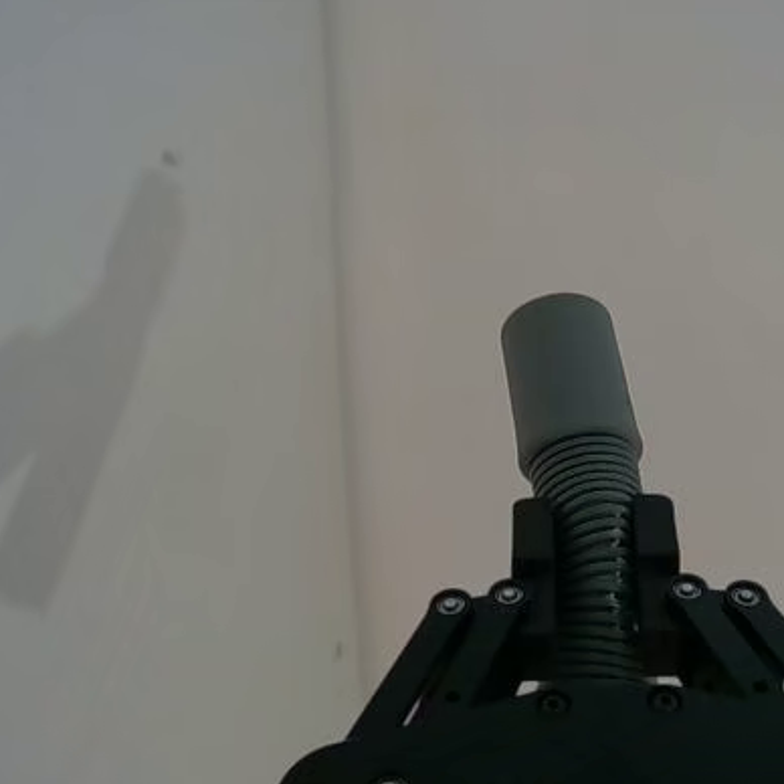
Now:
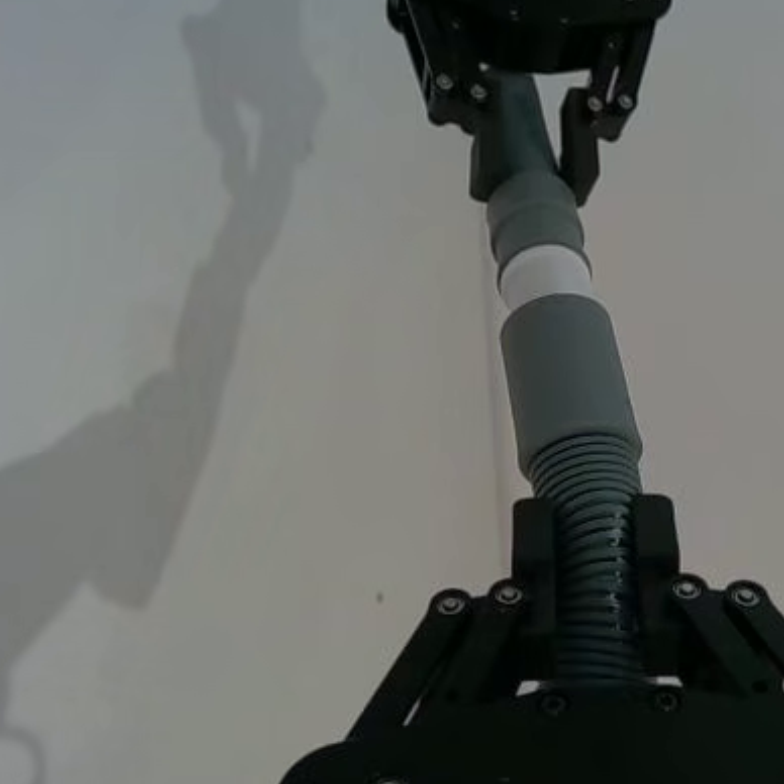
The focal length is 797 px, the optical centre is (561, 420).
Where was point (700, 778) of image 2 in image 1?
on the gripper
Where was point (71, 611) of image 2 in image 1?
out of view
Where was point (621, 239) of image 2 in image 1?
out of view
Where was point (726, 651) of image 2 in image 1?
on the gripper
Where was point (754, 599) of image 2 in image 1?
on the gripper
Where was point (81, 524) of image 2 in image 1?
out of view
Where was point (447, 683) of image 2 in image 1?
on the gripper
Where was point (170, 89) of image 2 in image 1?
out of view
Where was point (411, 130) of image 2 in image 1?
out of view
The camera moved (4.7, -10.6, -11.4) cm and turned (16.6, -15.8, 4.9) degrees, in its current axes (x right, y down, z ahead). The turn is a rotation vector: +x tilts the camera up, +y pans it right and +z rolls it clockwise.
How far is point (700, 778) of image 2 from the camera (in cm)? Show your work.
In image 1: it moves with the camera, so can't triangulate
Estimated depth ≈ 10.1 cm
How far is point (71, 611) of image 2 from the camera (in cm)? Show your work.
In image 1: out of view, so can't triangulate
Estimated depth ≈ 28.2 cm
